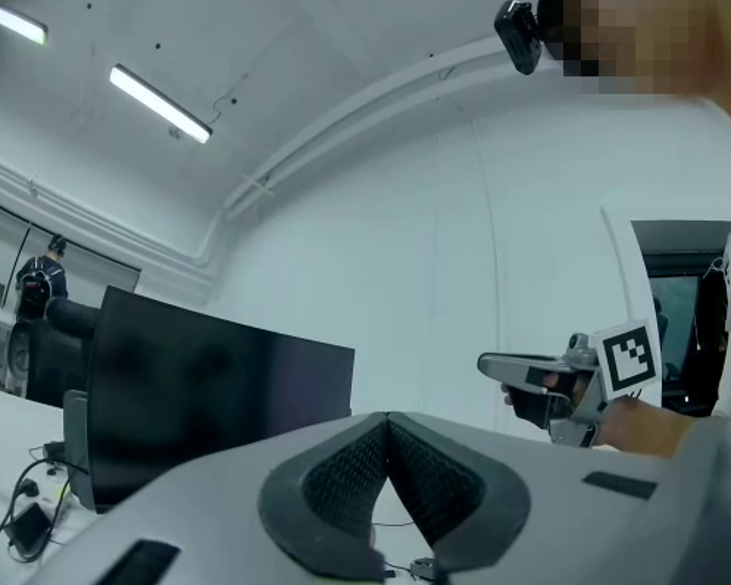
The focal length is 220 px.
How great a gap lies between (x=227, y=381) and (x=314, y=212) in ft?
6.067

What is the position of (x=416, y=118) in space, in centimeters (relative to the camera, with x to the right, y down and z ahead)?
(40.6, -149.9, 160.2)

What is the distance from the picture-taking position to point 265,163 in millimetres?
1939

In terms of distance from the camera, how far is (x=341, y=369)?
0.619 meters

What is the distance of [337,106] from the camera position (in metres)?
1.348

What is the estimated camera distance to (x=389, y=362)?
1.024 metres

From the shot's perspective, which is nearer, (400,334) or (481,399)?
(481,399)

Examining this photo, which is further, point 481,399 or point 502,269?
point 502,269

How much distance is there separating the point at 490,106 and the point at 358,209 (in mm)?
1236

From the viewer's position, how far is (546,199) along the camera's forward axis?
0.790m

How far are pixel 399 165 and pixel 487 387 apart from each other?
4.974 ft

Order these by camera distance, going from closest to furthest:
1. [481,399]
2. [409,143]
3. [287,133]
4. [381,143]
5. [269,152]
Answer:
[481,399] → [409,143] → [381,143] → [287,133] → [269,152]

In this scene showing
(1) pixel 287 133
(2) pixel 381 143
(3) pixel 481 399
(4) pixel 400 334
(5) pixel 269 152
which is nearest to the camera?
(3) pixel 481 399

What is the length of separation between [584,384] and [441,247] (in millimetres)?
964

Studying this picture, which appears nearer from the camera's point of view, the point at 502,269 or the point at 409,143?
the point at 502,269

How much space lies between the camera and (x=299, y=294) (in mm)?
1661

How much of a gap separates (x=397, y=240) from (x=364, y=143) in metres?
1.352

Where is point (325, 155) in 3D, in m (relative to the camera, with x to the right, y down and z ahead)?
(-0.448, -1.487, 2.207)

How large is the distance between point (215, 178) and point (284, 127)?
4.149ft

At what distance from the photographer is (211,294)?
2973 mm

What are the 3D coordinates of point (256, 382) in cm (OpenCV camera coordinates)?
(-22.4, 18.1, 41.3)

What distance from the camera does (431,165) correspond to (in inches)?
51.02

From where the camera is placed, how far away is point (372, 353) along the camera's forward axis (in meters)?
1.095
